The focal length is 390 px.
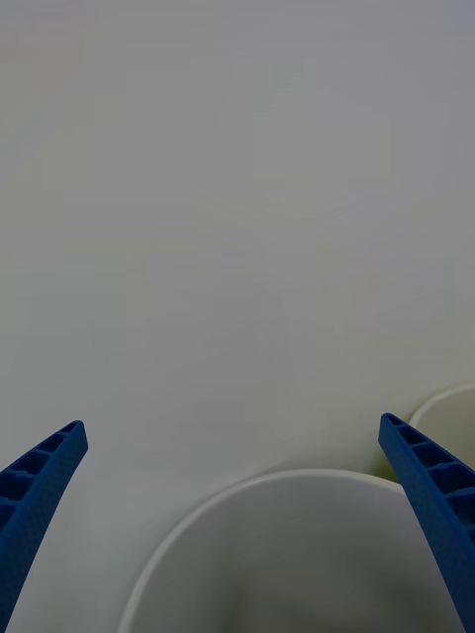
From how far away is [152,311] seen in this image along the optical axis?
0.749 feet

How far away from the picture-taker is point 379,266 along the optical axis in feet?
0.984

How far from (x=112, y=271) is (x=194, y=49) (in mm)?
136

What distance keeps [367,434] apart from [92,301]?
0.239 m

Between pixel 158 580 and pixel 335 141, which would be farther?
pixel 335 141

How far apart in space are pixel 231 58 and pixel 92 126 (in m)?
0.093

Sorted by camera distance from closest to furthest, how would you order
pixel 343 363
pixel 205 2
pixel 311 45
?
pixel 205 2
pixel 311 45
pixel 343 363

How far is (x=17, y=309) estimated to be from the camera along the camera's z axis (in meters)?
0.200

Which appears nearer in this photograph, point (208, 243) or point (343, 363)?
point (208, 243)

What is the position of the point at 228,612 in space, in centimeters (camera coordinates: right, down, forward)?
(-0.6, 21.0, 27.5)

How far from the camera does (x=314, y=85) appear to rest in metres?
0.255

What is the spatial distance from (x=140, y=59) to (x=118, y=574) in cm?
31.3

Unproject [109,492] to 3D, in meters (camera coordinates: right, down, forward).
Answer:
(-0.077, 0.105, 0.234)

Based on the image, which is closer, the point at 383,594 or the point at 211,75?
the point at 211,75

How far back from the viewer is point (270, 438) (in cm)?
28.1

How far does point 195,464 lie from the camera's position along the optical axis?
0.258 metres

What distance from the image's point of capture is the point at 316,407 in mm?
293

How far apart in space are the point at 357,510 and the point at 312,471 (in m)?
0.041

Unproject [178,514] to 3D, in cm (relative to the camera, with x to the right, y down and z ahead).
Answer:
(-3.9, 13.3, 26.3)

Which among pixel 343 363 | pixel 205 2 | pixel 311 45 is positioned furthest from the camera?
pixel 343 363

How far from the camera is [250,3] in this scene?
23.1cm

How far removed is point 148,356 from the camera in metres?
0.230

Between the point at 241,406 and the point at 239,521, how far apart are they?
0.086m
